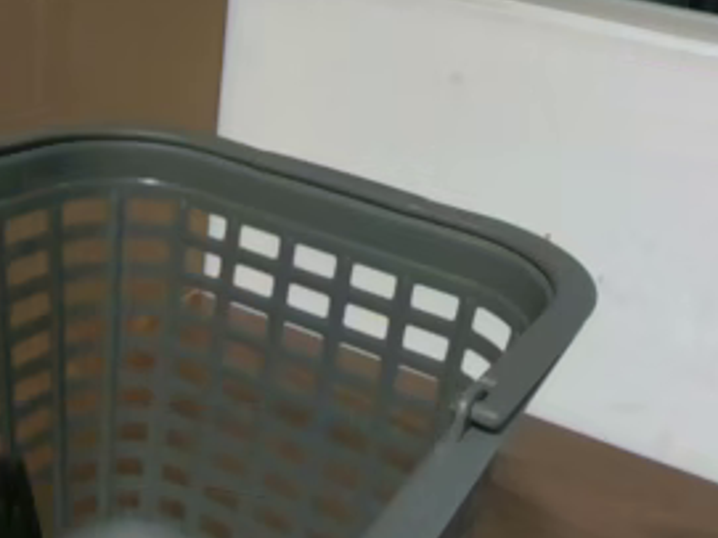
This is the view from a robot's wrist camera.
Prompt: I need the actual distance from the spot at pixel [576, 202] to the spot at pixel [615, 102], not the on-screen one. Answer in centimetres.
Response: 9.1 centimetres

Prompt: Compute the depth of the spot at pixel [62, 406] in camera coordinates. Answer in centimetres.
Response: 49.3 centimetres

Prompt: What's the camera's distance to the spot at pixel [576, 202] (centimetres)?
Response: 71.1 centimetres

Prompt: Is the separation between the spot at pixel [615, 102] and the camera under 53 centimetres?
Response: nope

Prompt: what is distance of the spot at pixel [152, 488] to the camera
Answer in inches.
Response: 21.1 inches

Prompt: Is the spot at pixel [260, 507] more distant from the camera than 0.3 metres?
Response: yep

